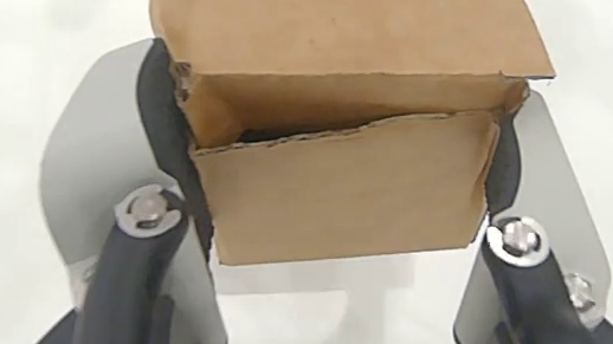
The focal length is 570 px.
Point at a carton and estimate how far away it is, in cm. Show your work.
Location: (343, 14)
Edges: (172, 76), (544, 45)
Size in pixels = sqrt((544 - 172)^2 + (76 - 45)^2) = 373 px
Physical size: about 7.2 cm
Distance from the camera = focal length * physical size / size in pixels = 570 * 7.2 / 373 = 11.0 cm
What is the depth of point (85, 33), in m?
0.249
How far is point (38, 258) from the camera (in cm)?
20.7
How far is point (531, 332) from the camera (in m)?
0.077
